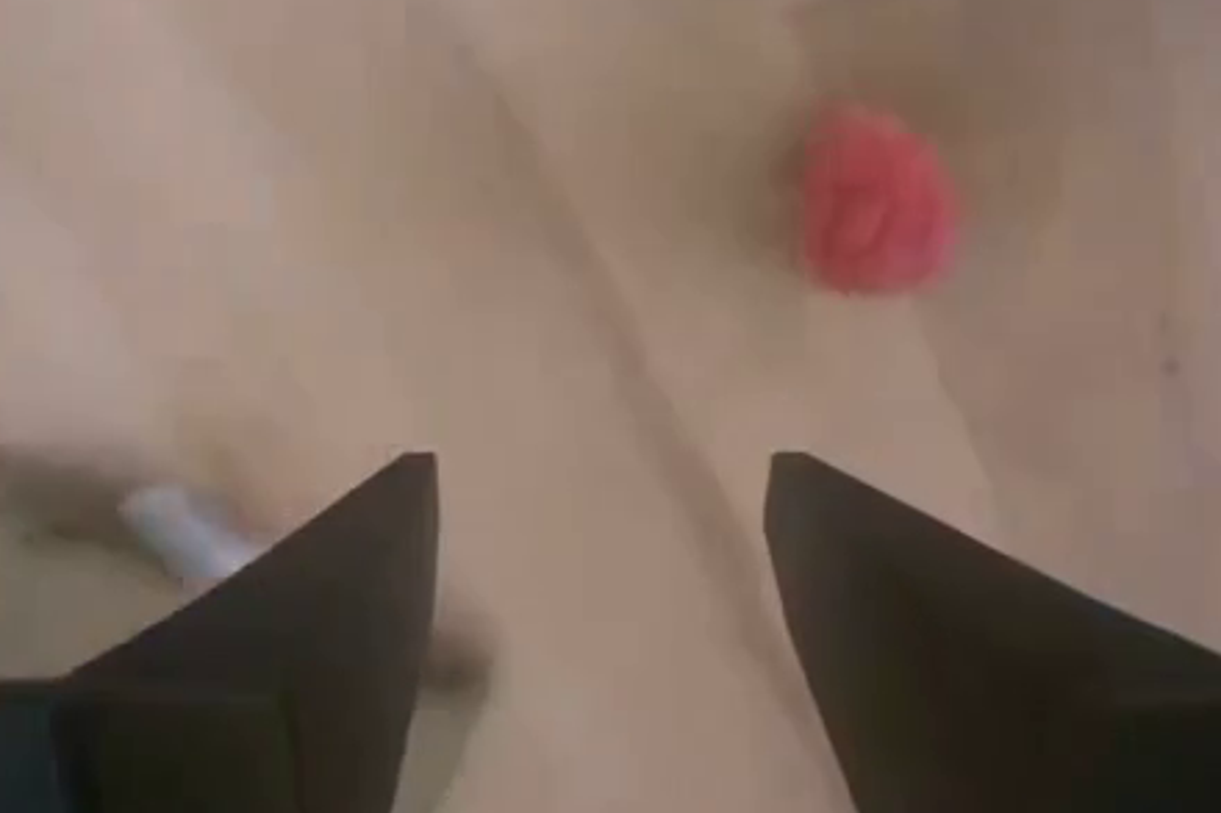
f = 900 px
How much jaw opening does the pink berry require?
2.5 cm
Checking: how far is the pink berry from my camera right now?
14.5 cm
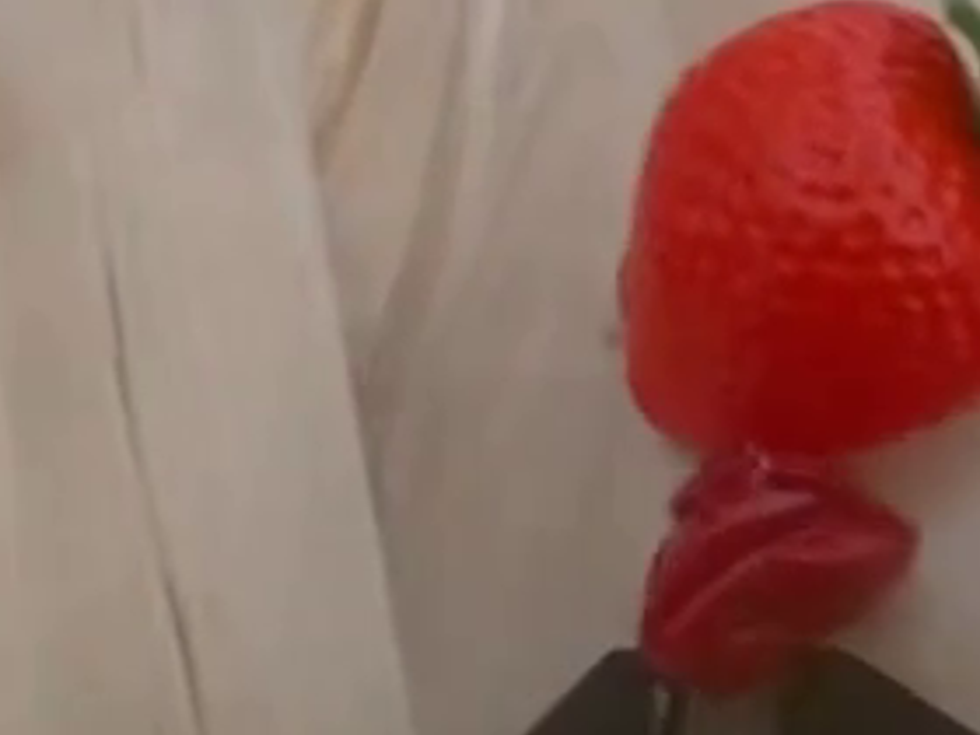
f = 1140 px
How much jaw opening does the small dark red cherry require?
2.2 cm
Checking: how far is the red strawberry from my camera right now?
8.2 cm
